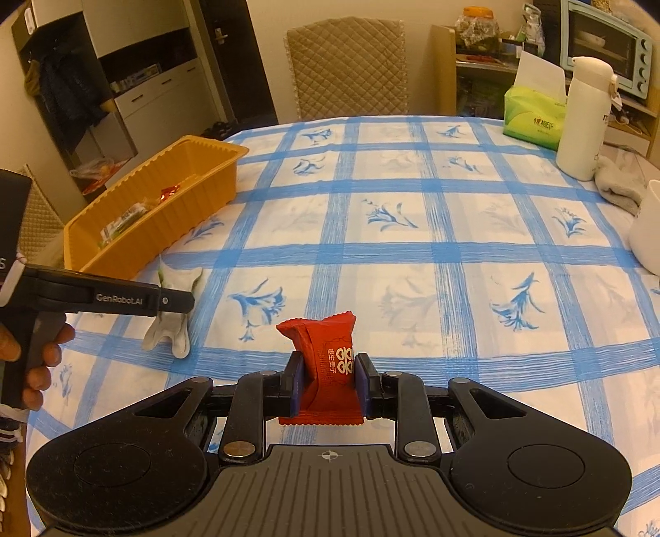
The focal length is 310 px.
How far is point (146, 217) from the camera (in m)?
0.29
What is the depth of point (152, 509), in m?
0.04
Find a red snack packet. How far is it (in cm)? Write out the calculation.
Location: (324, 342)
Edge pixels: (317, 320), (321, 424)
Apparent size = sqrt((321 - 317)^2 + (424 - 320)^2) = 104 px
Physical size: about 4.9 cm
Depth = focal length * physical size / apparent size = 310 * 4.9 / 104 = 14.6 cm
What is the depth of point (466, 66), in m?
0.68
